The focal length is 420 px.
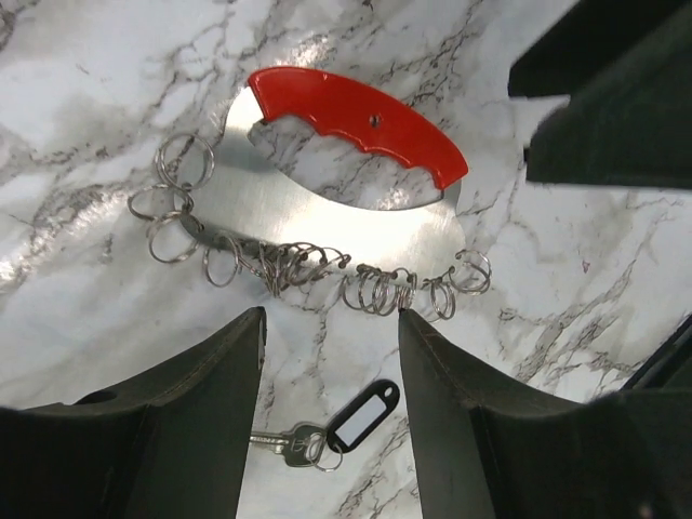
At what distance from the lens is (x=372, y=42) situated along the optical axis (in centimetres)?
19.9

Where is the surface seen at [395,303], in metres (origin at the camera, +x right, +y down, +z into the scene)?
(0.025, 0.021, 0.228)

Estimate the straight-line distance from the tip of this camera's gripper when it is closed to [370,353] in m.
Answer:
0.085

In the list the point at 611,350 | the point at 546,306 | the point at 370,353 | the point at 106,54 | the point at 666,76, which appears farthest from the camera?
the point at 611,350

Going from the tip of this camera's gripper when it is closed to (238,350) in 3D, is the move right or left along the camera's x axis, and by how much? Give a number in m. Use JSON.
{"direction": "left", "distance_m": 0.023}

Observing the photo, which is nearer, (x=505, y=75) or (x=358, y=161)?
(x=358, y=161)

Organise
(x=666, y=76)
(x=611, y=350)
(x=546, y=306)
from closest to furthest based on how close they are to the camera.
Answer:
(x=666, y=76) < (x=546, y=306) < (x=611, y=350)

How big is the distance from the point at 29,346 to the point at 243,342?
0.369 feet

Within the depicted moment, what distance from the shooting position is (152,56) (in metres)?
0.167

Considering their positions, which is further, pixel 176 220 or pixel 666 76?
pixel 176 220

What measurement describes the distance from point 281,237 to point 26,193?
0.100m

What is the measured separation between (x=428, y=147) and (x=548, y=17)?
10.8cm

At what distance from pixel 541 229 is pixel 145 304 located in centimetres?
22.2

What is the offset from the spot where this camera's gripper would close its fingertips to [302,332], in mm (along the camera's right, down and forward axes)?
(-17, 15, 62)

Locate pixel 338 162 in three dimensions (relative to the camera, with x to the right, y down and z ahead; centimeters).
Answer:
(-0.5, -4.9, 20.3)

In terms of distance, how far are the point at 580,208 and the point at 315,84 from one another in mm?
185

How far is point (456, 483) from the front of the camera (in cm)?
7.1

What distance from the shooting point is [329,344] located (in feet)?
0.714

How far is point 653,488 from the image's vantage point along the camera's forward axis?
0.101ft

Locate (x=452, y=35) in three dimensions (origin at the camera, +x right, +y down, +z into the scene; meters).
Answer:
(0.053, -0.117, 0.214)

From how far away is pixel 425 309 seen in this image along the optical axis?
236 mm

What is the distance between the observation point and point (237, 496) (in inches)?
4.31

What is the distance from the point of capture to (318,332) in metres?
0.214

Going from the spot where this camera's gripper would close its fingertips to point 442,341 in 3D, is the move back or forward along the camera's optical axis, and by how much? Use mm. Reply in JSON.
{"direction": "back", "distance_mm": 41}

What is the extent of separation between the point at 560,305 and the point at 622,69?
0.218 m

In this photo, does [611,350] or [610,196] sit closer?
[610,196]

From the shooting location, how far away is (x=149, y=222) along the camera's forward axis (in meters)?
0.177
